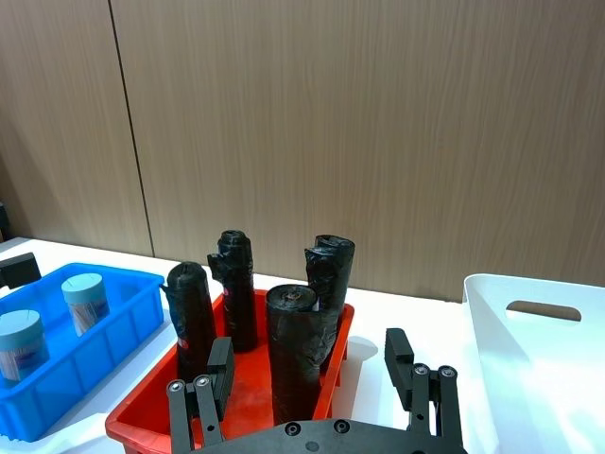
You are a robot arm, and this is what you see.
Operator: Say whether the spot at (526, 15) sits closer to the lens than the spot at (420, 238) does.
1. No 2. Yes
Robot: 2. Yes
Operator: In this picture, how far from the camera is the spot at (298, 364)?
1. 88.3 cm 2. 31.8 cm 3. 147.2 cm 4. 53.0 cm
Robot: 2. 31.8 cm
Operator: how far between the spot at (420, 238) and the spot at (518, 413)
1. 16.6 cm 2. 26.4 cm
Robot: 2. 26.4 cm
